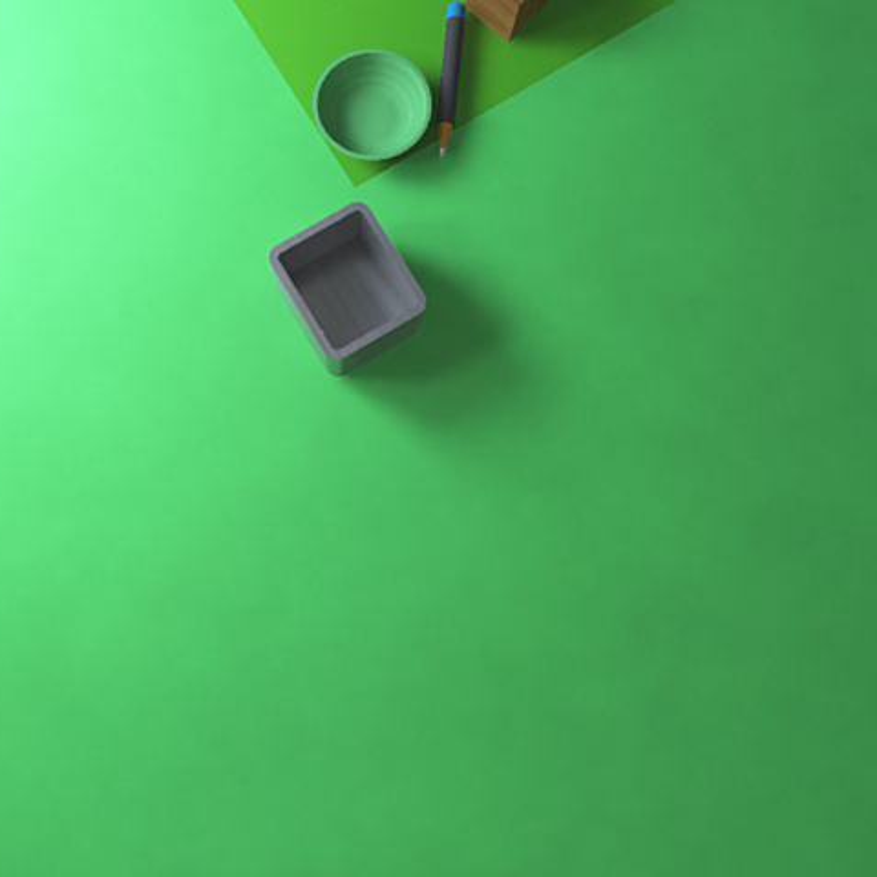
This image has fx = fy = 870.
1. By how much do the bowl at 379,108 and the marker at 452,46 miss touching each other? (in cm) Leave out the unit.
1.1
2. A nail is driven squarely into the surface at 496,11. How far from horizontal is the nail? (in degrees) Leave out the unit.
0
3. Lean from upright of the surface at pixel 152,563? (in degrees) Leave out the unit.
90
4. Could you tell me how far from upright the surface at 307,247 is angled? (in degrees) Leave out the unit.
1
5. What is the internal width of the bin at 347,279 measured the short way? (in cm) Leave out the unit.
6.3
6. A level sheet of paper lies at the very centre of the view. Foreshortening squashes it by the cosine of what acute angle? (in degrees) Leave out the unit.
10
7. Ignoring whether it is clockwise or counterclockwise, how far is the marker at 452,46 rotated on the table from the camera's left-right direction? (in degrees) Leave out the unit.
85
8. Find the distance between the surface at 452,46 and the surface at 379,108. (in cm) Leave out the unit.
6.7
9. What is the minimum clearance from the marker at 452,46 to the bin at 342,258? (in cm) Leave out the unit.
7.6
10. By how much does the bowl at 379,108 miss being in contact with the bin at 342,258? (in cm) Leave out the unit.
4.3
